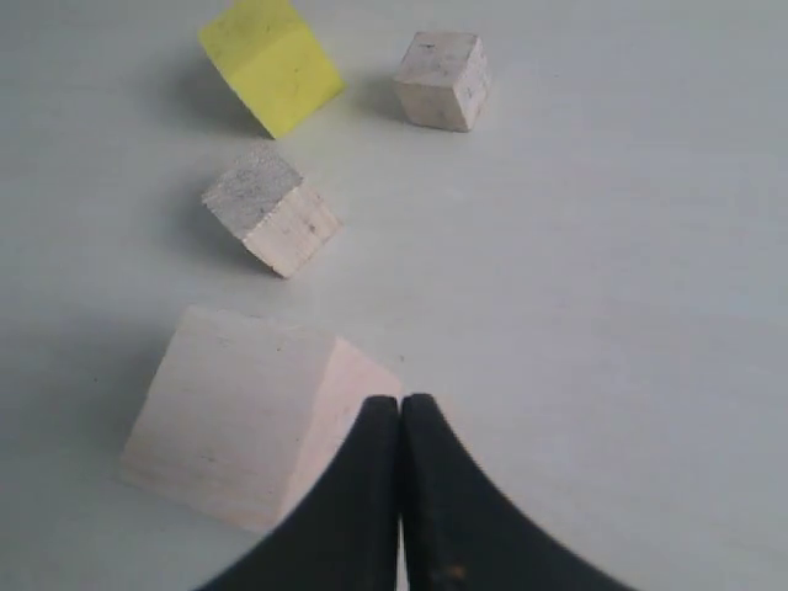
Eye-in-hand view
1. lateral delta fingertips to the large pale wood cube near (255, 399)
For the large pale wood cube near (255, 399): 0.054 meters to the left.
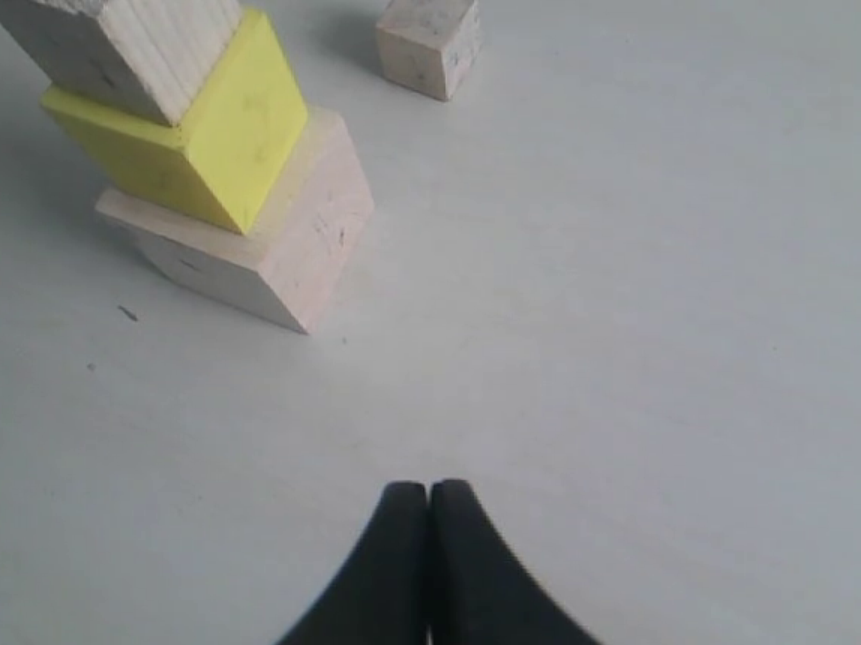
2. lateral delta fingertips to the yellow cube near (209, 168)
For the yellow cube near (209, 168): 0.073 meters to the left.
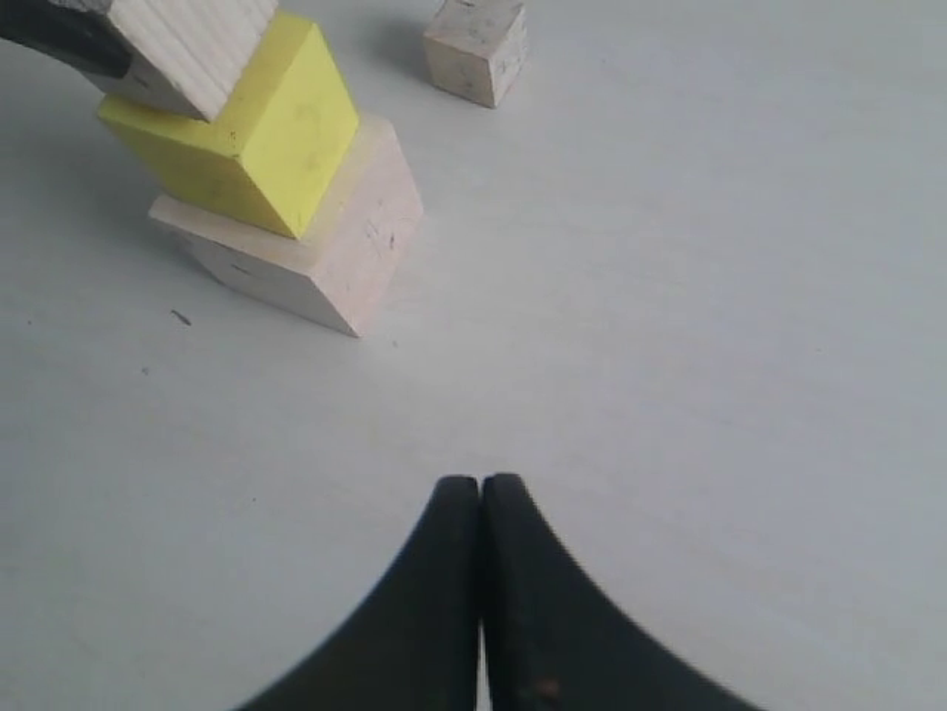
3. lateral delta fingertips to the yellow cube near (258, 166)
For the yellow cube near (258, 166): 0.074 meters to the left.
